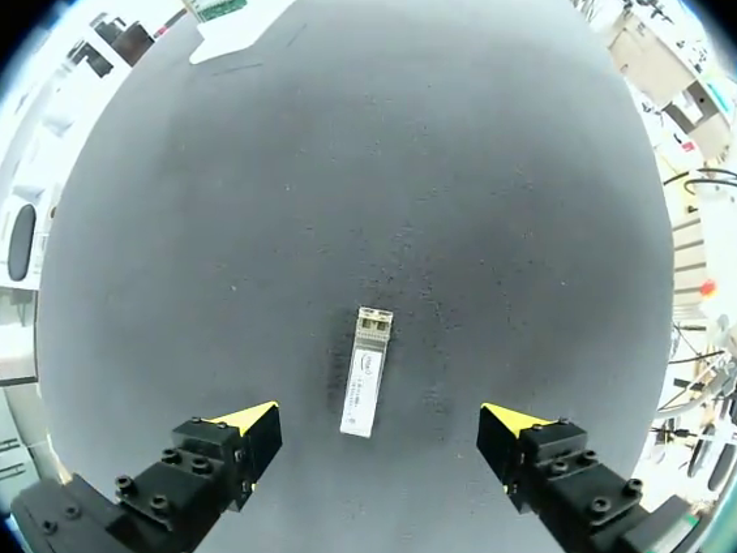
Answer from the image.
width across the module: 13 millimeters
